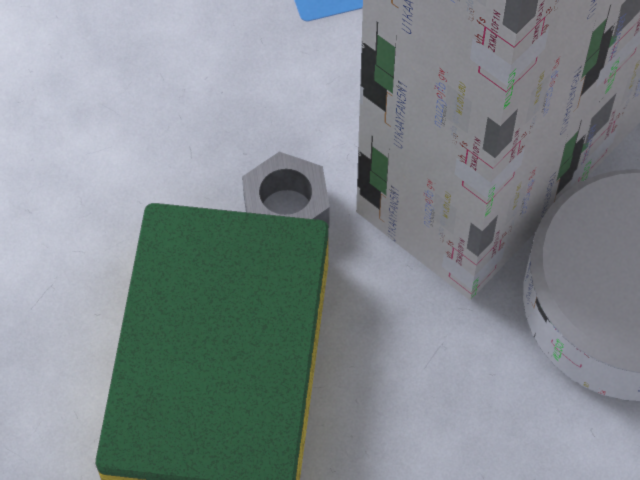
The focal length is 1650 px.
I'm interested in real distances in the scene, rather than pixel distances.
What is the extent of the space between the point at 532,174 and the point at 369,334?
0.09 metres

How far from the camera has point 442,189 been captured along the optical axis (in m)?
0.59

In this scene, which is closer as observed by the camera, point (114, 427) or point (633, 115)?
point (114, 427)

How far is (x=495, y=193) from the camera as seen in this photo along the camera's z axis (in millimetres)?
572

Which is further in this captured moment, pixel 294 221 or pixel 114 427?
pixel 294 221

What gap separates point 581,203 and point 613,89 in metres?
0.04

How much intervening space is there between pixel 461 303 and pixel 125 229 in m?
0.14

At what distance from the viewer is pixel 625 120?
2.149 ft

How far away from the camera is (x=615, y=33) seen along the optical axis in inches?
22.25

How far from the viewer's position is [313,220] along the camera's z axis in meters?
0.62

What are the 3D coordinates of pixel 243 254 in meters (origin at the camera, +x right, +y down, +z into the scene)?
(-0.028, 0.005, 0.614)

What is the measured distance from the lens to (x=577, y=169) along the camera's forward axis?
0.64 meters

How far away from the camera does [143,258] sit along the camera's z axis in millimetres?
613

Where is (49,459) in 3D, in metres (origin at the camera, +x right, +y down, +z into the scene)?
(-0.100, 0.081, 0.609)

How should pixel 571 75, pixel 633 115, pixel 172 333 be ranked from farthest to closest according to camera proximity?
1. pixel 633 115
2. pixel 172 333
3. pixel 571 75

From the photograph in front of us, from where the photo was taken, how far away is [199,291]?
607 mm

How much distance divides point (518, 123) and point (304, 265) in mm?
111

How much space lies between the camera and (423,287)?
64.2 cm

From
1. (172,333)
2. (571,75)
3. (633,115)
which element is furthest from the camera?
(633,115)

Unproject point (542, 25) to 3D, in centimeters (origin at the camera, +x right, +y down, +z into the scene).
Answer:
(6.7, -6.5, 49.6)

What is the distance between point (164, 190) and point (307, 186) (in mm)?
59
